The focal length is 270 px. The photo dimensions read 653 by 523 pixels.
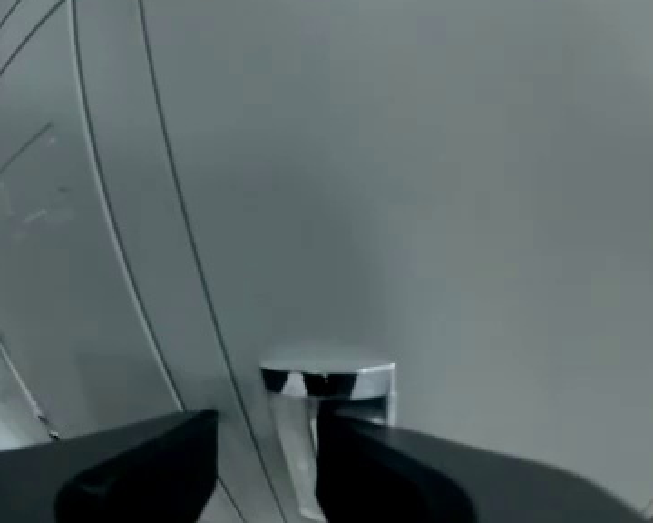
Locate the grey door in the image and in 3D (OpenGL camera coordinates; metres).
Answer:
[472, 140], at (0.032, 0.026, -0.055)

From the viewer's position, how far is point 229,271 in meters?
0.07

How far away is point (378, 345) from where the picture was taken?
0.240 feet

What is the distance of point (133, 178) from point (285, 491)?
14.7cm

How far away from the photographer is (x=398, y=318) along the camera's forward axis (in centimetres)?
7.0

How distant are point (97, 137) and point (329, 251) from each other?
0.08m

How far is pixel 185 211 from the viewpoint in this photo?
0.07 metres

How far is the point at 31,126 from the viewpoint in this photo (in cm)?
6.4

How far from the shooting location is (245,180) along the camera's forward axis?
0.06m

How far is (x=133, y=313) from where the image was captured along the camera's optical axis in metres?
0.08

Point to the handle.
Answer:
(329,382)

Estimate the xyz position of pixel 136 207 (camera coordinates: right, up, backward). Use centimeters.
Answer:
(-5.7, 1.7, -7.0)

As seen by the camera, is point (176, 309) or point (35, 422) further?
point (35, 422)

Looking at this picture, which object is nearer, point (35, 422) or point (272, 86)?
point (272, 86)

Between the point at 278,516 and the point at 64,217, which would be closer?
the point at 64,217

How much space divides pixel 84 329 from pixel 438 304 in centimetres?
14.2

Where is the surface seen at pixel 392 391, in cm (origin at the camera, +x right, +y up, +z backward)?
(2.5, -4.6, -9.4)

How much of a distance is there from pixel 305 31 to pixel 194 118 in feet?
0.11

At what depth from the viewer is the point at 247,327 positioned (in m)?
0.08
